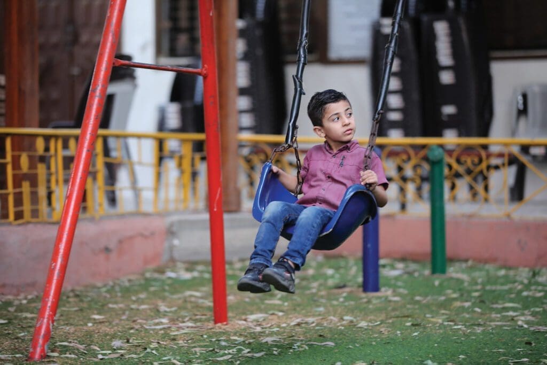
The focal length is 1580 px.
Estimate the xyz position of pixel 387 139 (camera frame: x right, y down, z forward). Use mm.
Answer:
(1032, -389, 14336)

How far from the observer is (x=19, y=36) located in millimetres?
11922

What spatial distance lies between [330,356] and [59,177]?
4794mm

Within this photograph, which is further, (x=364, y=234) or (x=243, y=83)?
(x=243, y=83)

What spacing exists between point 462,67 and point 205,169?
314 cm

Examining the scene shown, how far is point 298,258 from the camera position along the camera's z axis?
6.87 meters

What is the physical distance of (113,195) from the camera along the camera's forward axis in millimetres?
14148

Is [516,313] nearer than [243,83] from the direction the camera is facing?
Yes

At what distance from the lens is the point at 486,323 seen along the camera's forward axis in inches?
362

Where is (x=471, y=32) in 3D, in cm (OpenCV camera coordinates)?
(220, -166, 1748)

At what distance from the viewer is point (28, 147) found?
38.4 feet

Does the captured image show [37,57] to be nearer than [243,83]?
Yes

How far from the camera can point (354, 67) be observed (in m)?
18.8

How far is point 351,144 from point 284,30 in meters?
11.9

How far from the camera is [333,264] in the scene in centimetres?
1424

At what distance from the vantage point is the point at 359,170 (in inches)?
292

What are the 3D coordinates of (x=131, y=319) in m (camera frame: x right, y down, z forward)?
(-0.89, 0.86, 9.83)

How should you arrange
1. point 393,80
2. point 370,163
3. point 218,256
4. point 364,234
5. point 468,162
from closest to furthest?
point 370,163, point 218,256, point 364,234, point 468,162, point 393,80

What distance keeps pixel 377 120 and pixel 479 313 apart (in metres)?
3.23

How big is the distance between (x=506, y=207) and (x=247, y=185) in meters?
4.08

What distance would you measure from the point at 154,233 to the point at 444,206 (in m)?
2.75

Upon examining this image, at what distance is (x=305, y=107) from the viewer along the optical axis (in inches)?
752

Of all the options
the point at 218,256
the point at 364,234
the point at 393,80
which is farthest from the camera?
the point at 393,80
